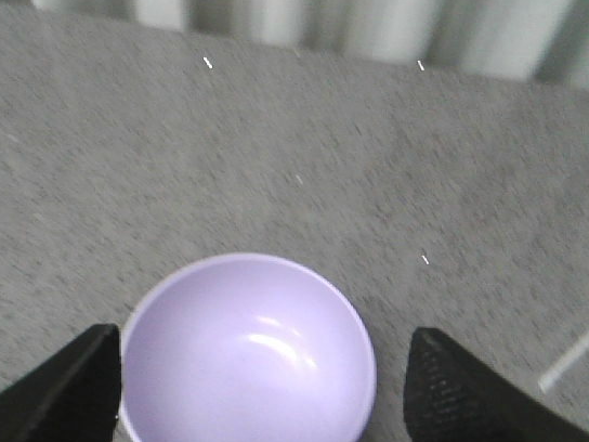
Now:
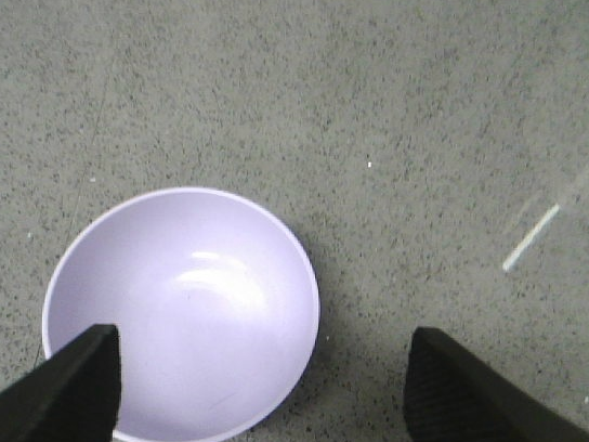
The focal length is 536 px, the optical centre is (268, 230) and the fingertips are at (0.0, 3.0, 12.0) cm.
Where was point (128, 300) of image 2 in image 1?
[191, 355]
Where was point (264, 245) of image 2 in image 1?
[324, 317]
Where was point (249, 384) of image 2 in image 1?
out of view
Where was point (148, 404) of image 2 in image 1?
out of view
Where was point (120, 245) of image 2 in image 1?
[192, 300]
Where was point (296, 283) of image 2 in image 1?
[351, 358]
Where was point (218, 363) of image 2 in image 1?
[265, 427]
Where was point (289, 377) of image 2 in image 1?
out of view
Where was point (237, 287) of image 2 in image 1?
[292, 356]
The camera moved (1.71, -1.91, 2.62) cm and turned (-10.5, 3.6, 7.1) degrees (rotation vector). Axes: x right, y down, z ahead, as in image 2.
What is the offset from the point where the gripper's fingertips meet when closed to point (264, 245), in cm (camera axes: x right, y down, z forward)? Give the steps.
In image 1: (324, 317)
Lens distortion: small
With the camera's turn undone = (324, 317) rotated by (10.5, -3.6, -7.1) degrees = (294, 213)
Parallax in y = 213 - 245 = -32 px
Pixels from centre = 213 - 230 = -17 px
Depth = (focal length × move down - pixels from centre × move ahead) / parallax = (536 × (-1.91) - (-17) × 2.62) / (-32) = (-1023.76 - (-44.54)) / (-32) = -979.22 / (-32) = 30.6 cm
Right of the camera = (x - centre x) × depth / focal length = (264 - 268) × 30.6 / 536 = -0.2 cm
Down from the camera = (y - centre y) × depth / focal length = (245 - 230) × 30.6 / 536 = 0.9 cm
From the fingertips = (right, down, depth) - fingertips = (-0.2, 0.9, 30.6) - (0.0, 3.0, 12.0) = (-0.2, -2.1, 18.6) cm
If I closed now, would that point be between the fingertips? no
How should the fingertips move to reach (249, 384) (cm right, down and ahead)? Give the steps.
In image 1: out of view, so can't triangulate
Estimated depth ≈ 28.5 cm
Right of the camera = (x - centre x) × depth / focal length = (249 - 268) × 28.5 / 536 = -1.0 cm
Down from the camera = (y - centre y) × depth / focal length = (384 - 230) × 28.5 / 536 = 8.2 cm
From the fingertips = (right, down, depth) - fingertips = (-1.0, 8.2, 28.5) - (0.0, 3.0, 12.0) = (-1.0, 5.2, 16.5) cm
If I closed now, would that point be between the fingertips? no
